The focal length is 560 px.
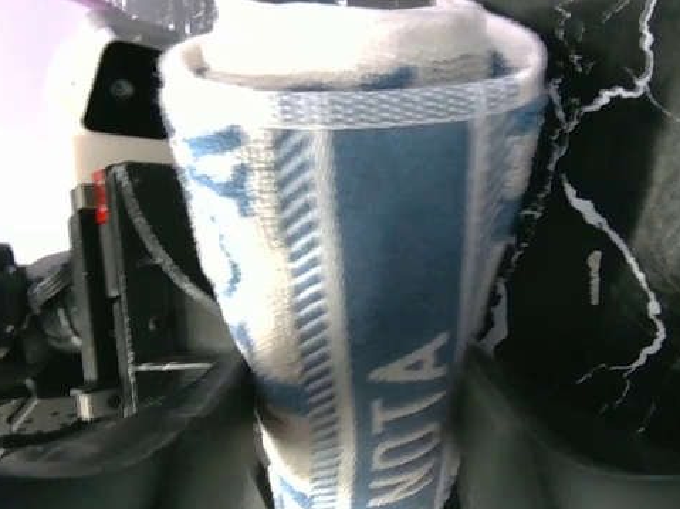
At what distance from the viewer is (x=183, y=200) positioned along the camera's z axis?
0.217 meters

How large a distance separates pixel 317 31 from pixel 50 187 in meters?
0.652

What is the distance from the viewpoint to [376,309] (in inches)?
4.03

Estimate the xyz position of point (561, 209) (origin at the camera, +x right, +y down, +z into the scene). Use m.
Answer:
(0.047, -0.010, 0.115)

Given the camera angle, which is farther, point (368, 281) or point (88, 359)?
point (88, 359)

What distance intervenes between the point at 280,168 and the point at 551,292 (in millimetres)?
68

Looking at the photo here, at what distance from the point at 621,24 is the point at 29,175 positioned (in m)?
0.664

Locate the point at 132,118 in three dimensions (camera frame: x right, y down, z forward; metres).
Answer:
(-0.084, -0.055, 0.229)

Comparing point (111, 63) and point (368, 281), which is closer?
point (368, 281)

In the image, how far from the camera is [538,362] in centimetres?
12.6

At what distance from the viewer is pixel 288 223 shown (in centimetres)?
9.3

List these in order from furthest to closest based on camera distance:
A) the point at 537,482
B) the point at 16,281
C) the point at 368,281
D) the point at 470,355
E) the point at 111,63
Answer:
the point at 16,281 → the point at 111,63 → the point at 470,355 → the point at 368,281 → the point at 537,482

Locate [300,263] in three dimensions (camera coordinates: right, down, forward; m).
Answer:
(-0.007, 0.002, 0.097)

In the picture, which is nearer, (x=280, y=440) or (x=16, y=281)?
(x=280, y=440)

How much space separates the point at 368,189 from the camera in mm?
90

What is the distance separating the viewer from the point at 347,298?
0.100 meters

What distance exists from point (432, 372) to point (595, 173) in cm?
5.1

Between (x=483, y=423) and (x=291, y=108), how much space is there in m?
0.070

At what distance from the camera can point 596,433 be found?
0.264ft

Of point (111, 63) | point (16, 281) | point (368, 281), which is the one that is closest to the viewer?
point (368, 281)

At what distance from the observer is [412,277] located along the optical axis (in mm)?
100

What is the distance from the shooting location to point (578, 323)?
11.5 cm

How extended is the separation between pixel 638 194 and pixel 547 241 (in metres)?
0.024
